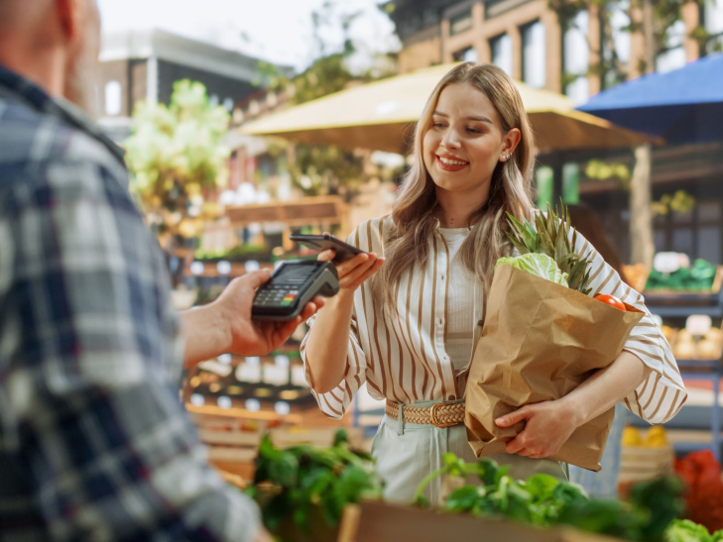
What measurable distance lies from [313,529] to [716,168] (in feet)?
30.1

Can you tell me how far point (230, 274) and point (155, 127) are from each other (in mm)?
8441

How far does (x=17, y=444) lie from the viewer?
2.42ft

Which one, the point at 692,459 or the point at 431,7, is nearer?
the point at 692,459

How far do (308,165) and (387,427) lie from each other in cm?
1038

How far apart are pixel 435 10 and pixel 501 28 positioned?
1.64 meters

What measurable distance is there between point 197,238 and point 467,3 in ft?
19.2

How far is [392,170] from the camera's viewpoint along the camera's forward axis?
11.9 metres

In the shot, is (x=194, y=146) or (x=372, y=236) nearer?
(x=372, y=236)

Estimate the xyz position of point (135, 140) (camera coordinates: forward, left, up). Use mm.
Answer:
(14418, 3903, 2260)

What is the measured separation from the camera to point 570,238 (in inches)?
79.9

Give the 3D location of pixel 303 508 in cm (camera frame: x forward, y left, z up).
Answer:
(107, 7, -30)

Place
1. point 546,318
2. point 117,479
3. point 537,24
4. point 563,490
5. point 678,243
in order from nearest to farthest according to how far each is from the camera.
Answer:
point 117,479 < point 563,490 < point 546,318 < point 678,243 < point 537,24

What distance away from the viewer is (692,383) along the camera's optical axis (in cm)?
980

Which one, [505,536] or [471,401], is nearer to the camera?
[505,536]

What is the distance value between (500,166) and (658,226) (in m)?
8.35

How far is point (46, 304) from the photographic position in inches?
28.7

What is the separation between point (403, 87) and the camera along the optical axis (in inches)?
232

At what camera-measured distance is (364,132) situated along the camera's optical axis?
622 centimetres

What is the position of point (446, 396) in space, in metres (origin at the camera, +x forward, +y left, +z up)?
(1.97, -0.20, -0.29)

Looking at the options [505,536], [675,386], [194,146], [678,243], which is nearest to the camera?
[505,536]

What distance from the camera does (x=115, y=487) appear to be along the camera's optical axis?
723mm

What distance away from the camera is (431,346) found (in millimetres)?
1960
